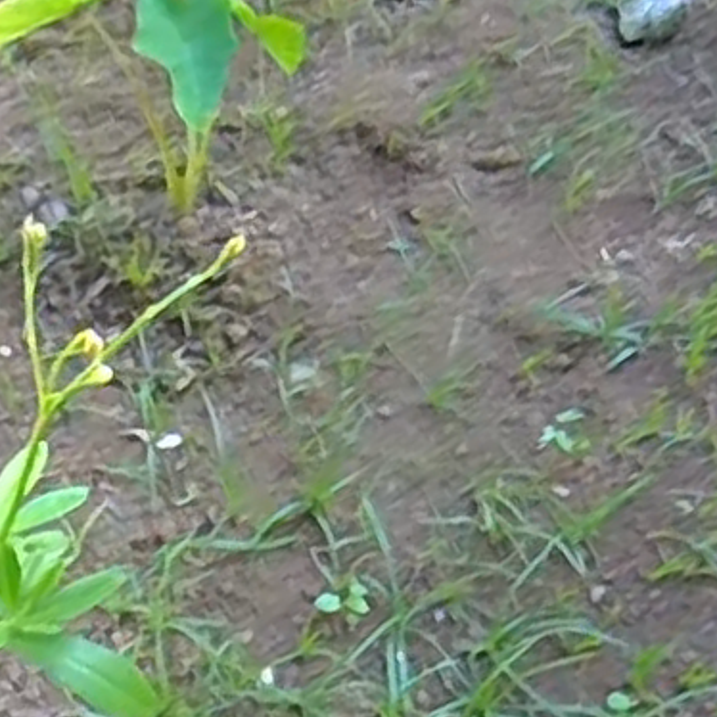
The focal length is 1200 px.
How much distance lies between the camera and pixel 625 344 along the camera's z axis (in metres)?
0.75

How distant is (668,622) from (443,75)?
17.94 inches

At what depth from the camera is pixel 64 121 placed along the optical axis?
811 millimetres

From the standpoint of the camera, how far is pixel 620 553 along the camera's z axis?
0.66m

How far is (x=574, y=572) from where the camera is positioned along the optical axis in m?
0.64

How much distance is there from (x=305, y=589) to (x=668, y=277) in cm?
33.4

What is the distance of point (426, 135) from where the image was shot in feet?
2.82

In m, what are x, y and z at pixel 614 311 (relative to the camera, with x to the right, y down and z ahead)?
(0.165, -0.030, 0.765)

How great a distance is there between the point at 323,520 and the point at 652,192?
0.36 m

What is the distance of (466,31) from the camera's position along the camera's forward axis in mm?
947

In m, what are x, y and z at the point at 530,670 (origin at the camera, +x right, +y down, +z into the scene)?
(0.090, 0.163, 0.617)

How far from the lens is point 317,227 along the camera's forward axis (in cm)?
79.9

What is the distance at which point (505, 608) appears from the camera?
63.8 centimetres

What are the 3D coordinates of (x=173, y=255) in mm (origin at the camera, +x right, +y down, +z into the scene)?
(-111, -61, 728)

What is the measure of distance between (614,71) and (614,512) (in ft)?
1.28

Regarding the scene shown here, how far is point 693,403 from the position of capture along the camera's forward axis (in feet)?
2.37
